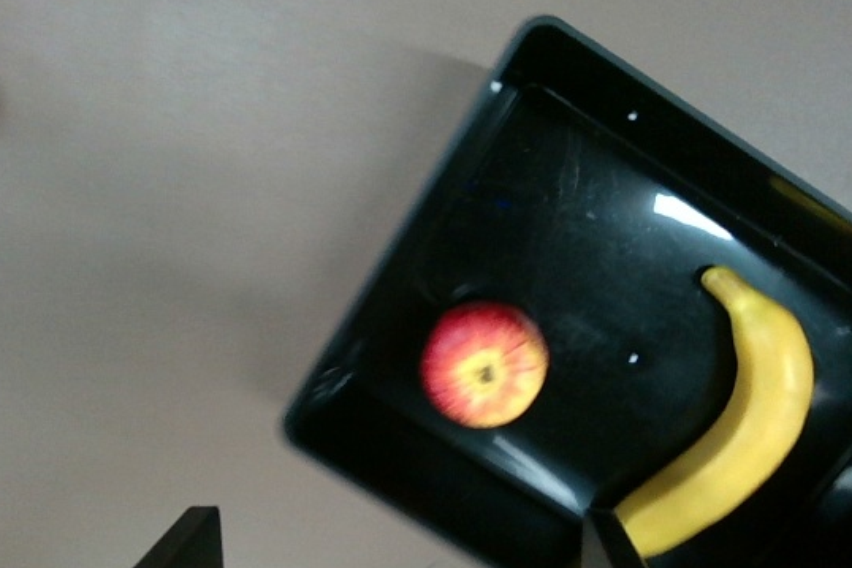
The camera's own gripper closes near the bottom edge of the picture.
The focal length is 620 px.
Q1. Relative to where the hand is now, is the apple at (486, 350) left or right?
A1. That's right.

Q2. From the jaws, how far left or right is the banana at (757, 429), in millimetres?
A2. It's 191mm right.

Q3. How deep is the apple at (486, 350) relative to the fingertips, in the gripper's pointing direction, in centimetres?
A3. 16.9cm or so.

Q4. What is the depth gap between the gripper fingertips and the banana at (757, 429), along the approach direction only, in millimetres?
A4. Around 183mm forward.

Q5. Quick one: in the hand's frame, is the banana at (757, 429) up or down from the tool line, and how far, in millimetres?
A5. It's 22mm down in the gripper's frame.

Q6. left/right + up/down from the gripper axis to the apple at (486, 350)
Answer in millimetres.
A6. It's 35mm right and 26mm up in the gripper's frame.

